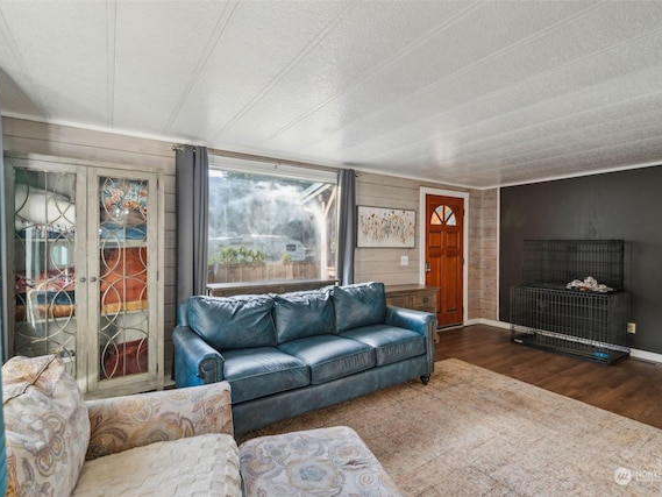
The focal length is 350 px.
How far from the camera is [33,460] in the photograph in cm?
100

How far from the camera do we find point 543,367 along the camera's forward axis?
3.92 metres

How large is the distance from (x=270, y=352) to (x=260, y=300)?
505 mm

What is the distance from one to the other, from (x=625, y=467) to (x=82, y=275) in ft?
12.8

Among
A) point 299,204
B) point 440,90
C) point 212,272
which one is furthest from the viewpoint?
point 299,204

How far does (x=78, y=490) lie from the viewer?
3.89ft

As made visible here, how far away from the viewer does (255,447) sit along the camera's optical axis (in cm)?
156

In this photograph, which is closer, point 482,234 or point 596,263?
point 596,263

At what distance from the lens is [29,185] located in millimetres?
2560

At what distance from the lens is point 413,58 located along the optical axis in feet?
6.09

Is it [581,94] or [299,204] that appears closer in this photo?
[581,94]

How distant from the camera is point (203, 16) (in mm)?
1513

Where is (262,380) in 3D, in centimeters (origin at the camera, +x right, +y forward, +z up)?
(-47, 240, -89)

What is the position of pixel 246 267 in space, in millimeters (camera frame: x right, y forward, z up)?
(-951, 3947, -209)

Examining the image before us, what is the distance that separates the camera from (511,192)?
5688 millimetres

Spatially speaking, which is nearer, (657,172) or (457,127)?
(457,127)

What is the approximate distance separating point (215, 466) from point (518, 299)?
5.26m

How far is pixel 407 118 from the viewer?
2736mm

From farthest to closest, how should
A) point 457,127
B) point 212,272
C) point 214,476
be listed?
point 212,272
point 457,127
point 214,476

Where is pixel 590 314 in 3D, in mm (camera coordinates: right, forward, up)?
(3290, 4508, -842)

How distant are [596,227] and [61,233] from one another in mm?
5925

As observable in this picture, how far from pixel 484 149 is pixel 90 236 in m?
3.66

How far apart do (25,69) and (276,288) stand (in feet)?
8.39
